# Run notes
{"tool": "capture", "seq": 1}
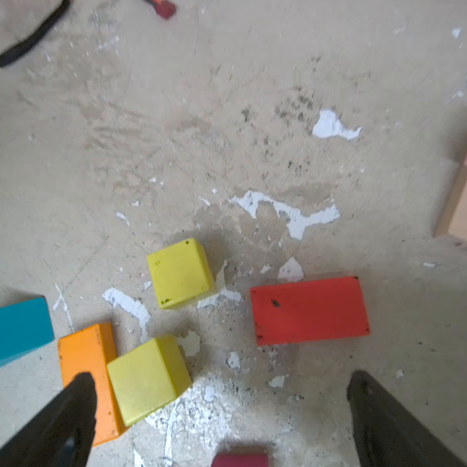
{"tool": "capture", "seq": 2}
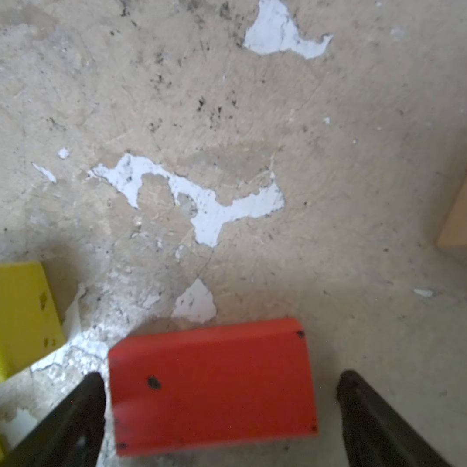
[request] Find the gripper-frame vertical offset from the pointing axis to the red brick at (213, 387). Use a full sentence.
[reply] The vertical component of the red brick at (213, 387)'s offset from the gripper axis, in the wrist image, is 0.7 centimetres up.
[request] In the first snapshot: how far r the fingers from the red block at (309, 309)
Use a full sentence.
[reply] From the end effector fingertips to the red block at (309, 309) it is 8.2 centimetres.
